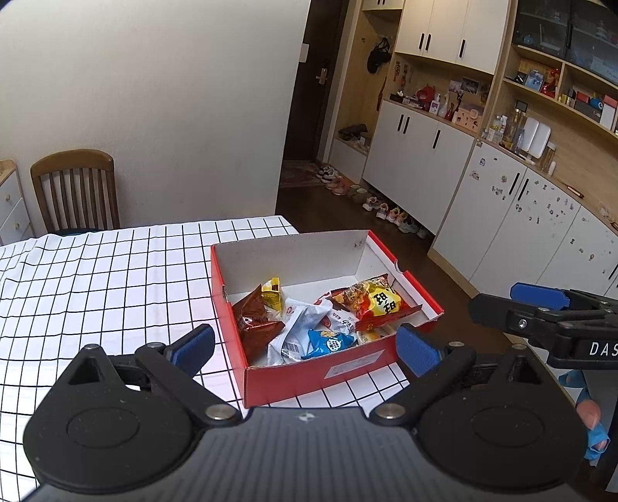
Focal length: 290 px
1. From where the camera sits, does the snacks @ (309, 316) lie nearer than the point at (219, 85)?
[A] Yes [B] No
A
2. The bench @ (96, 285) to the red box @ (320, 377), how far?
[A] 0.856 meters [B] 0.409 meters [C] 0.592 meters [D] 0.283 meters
B
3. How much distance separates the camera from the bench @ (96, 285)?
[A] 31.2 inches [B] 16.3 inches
B
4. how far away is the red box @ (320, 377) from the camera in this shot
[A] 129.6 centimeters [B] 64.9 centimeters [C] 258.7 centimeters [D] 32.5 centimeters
D
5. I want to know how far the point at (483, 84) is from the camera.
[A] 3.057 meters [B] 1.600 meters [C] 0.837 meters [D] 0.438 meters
B
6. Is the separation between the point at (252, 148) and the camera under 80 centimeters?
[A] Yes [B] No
B
